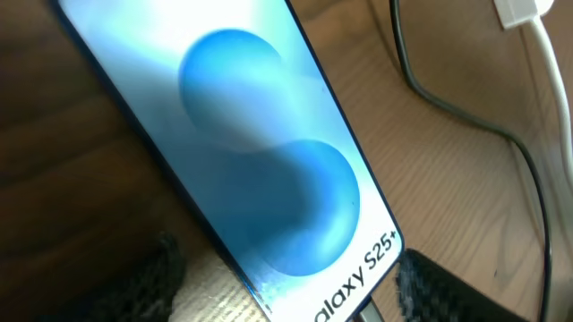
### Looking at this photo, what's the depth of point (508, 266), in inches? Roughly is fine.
9

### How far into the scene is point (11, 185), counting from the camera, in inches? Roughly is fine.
3

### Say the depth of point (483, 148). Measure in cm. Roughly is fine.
22

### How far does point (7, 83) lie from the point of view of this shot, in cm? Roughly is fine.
8

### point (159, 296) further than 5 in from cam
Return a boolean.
False

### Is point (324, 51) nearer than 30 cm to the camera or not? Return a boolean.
True

